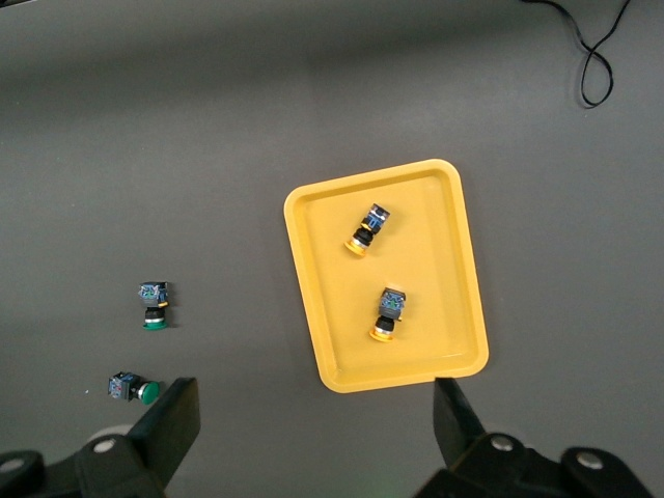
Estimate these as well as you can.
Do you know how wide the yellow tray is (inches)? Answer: 10.4 inches
